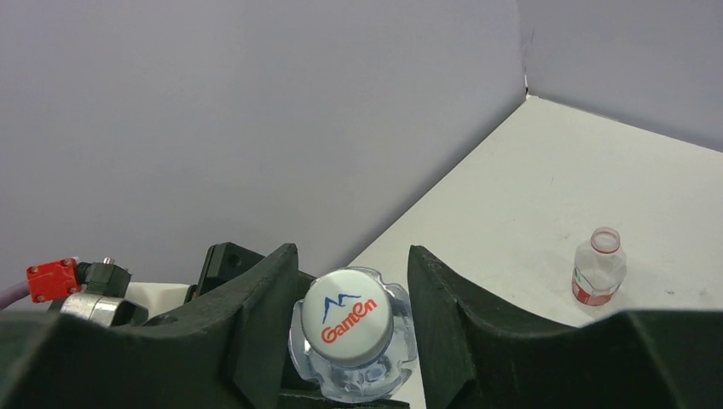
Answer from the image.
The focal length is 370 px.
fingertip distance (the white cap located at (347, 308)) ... 0.03 metres
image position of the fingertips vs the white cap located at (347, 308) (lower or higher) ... higher
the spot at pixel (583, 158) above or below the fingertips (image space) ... above
